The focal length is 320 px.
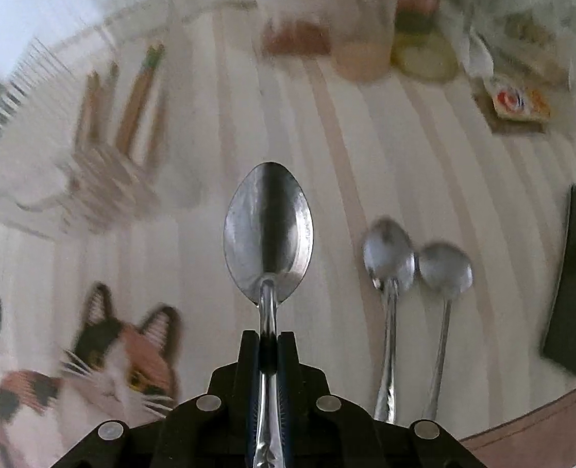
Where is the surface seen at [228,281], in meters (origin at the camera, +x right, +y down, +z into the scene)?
(-0.042, 0.033, 0.218)

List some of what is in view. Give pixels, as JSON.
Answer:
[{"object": "clear utensil organizer", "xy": [99, 156]}]

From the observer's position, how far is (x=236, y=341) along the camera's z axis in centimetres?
20.4

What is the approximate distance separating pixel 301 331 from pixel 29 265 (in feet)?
0.912

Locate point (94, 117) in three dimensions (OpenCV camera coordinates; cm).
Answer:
(-21.3, -13.5, 28.8)

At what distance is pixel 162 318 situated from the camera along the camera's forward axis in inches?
8.41

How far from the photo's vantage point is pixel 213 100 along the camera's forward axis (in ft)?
0.900

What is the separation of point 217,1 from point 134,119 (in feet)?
0.652

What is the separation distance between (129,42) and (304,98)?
0.273 m

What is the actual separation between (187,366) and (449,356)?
0.603ft

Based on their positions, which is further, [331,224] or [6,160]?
[6,160]

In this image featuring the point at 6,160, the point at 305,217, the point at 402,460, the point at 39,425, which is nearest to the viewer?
the point at 402,460

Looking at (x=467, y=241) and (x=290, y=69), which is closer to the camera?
(x=467, y=241)

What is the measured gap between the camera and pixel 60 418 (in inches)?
7.47

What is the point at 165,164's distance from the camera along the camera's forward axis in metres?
0.256

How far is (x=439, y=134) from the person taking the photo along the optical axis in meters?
0.242

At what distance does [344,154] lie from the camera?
243 mm

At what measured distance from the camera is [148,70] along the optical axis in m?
0.302
